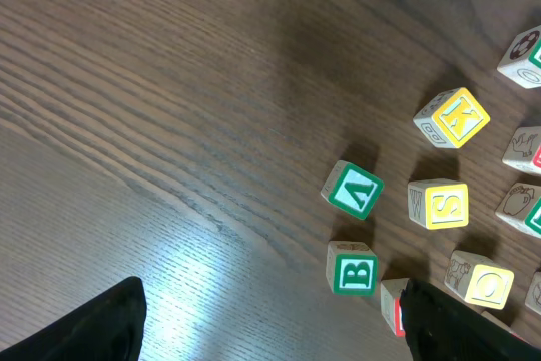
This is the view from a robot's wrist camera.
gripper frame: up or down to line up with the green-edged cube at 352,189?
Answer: down
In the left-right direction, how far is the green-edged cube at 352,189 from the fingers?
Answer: right 5.6 centimeters
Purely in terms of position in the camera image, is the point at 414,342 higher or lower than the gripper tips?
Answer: lower
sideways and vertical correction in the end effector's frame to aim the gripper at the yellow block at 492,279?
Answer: right 15.9 centimeters and down 9.3 centimeters
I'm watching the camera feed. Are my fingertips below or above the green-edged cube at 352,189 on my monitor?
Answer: below
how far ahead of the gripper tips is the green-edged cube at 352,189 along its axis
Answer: about 12.7 centimeters
